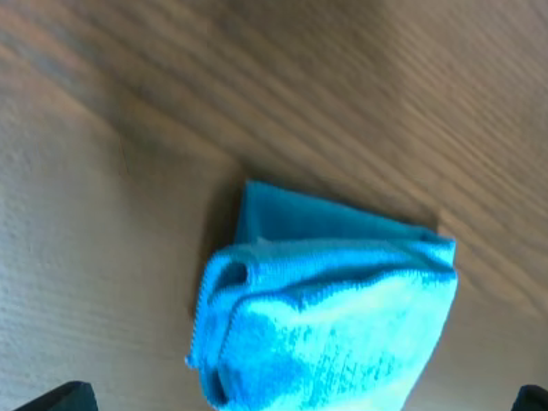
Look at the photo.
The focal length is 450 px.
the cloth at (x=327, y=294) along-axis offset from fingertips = 10.8cm
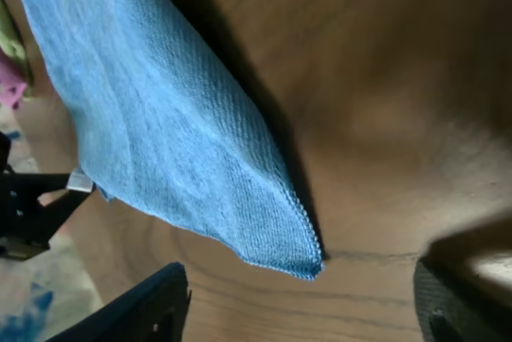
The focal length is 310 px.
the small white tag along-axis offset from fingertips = 19.5cm
